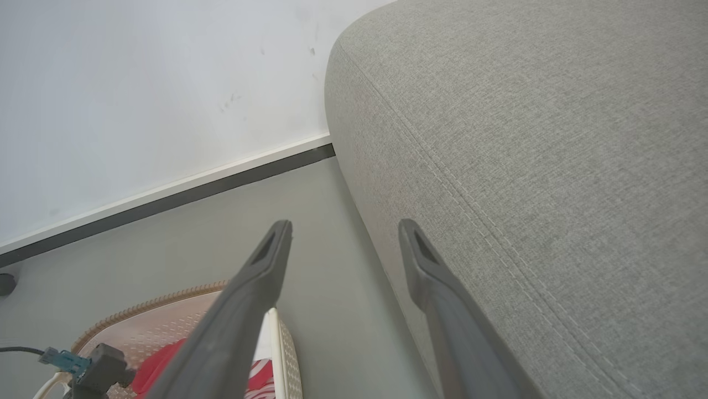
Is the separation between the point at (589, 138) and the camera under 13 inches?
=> Yes
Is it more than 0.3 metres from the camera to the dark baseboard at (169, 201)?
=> Yes
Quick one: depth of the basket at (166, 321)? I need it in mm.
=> 379
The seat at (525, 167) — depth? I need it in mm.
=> 146
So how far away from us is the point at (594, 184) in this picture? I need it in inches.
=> 4.9
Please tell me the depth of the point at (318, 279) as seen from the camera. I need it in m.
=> 0.499
